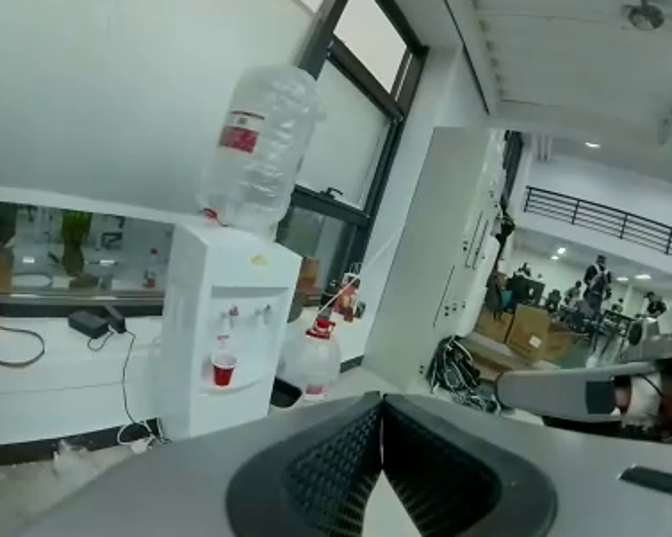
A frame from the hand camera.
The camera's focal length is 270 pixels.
### Work out how far pixel column 601, row 286 is from the camera's viewpoint.
about 10 ft

### Tell me the distance between the camera and pixel column 567, row 173.
about 18 ft

### Which sits in front relative to the camera, pixel column 172, row 63 or pixel column 369, row 261?
pixel column 172, row 63

### Estimate how far from the lens pixel column 412, row 47 is.
about 6 ft

### From this vantage point, how far off is pixel column 562, row 222?
about 18 ft

### Find out if pixel column 619, row 206 is farther than 10 ft from the camera
Write 1 for yes and 0 for no.
1

